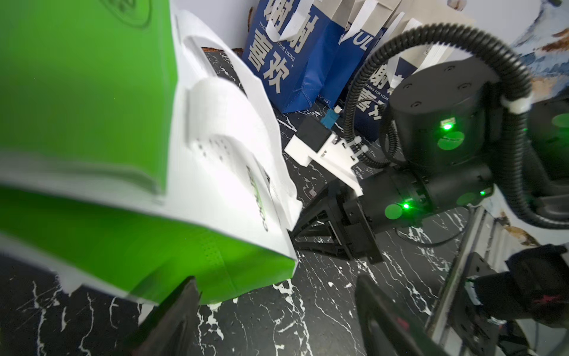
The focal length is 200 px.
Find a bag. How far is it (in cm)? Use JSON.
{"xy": [289, 58], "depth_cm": 40.4}
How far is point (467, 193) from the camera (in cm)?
16.9
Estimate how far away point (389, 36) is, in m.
0.430
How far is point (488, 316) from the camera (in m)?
0.342
